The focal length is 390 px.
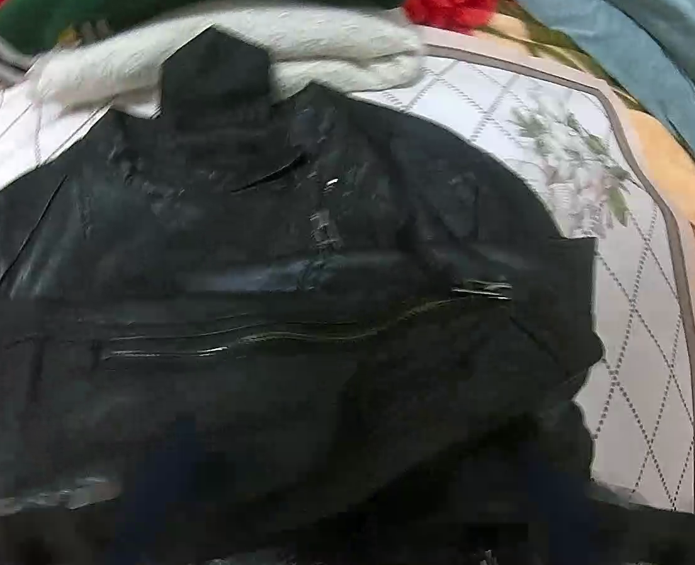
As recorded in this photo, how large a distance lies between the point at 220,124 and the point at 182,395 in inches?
6.97

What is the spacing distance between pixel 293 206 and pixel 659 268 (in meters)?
0.292

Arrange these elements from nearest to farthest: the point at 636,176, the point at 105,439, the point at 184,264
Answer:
the point at 105,439 → the point at 184,264 → the point at 636,176

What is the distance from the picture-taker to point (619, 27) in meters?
0.311

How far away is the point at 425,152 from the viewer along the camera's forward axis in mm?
256

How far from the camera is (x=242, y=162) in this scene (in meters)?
0.236

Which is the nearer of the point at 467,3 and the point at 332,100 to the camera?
the point at 332,100

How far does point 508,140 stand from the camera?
0.273m

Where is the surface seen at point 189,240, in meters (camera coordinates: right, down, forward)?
(-0.092, -0.025, 0.212)

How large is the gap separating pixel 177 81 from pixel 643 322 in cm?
38.2

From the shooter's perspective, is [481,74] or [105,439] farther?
[481,74]

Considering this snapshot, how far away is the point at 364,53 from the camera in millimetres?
271

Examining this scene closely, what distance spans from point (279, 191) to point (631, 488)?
1.002ft

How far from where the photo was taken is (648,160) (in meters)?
0.292

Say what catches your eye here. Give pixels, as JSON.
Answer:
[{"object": "black jacket", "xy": [247, 307]}]

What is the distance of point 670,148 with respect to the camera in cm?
31.0

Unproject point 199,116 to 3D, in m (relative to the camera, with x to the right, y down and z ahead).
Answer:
(-0.102, -0.115, 0.235)

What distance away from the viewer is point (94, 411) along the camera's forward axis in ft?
0.530
